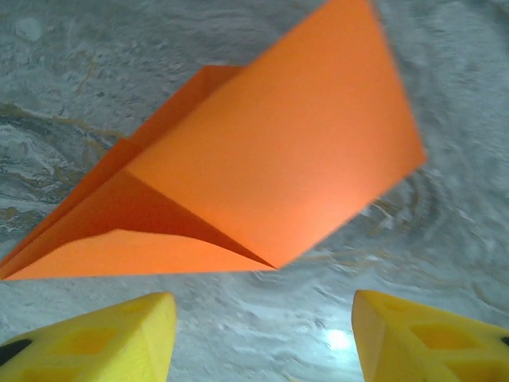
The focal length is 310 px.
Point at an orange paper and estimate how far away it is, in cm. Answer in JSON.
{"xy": [264, 154], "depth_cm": 13.0}
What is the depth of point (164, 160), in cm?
12.3
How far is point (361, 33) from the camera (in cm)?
10.7
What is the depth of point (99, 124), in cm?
14.9
